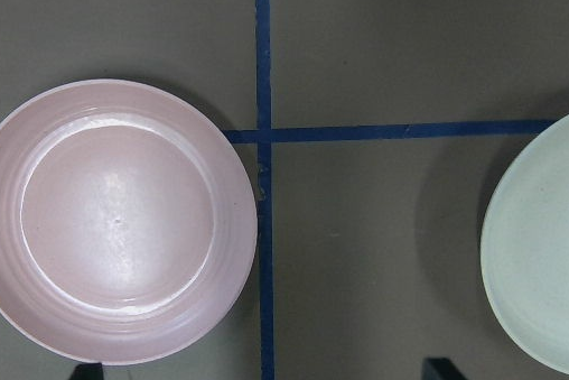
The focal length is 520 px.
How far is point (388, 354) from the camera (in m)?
0.399
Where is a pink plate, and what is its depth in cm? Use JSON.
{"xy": [110, 209], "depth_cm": 38.1}
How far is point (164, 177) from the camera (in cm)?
37.7
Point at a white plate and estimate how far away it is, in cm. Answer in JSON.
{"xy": [528, 228], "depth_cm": 37.3}
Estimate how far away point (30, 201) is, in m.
0.379
